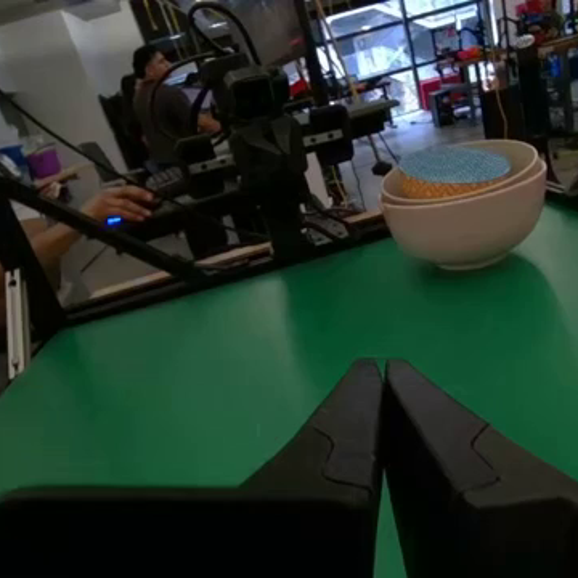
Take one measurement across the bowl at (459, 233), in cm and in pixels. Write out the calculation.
Actual span ≈ 15.0 cm
Edges: (396, 242), (541, 206)
Span in pixels = √((541 - 396)² + (242 - 206)²) = 149 px
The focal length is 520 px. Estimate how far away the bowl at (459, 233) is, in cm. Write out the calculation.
Depth = focal length × actual span / span in pixels = 520 × 15.0 / 149 = 52.3 cm
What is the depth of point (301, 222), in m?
0.733
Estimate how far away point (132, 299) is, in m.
0.743
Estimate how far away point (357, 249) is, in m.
0.731
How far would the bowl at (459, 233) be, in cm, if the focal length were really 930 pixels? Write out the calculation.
Depth = focal length × actual span / span in pixels = 930 × 15.0 / 149 = 93.6 cm
